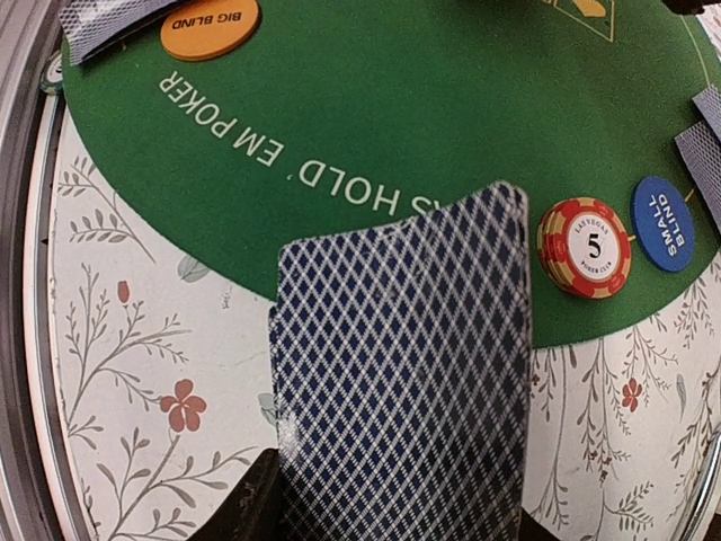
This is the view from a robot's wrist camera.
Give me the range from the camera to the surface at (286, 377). 3 in
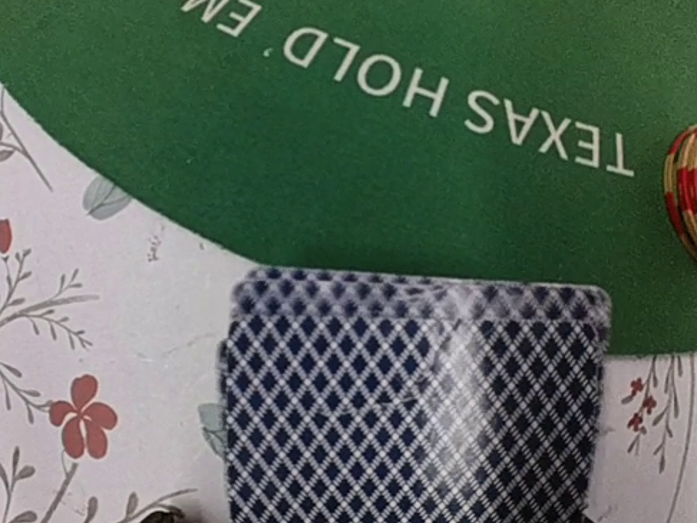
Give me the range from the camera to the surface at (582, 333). 3 in
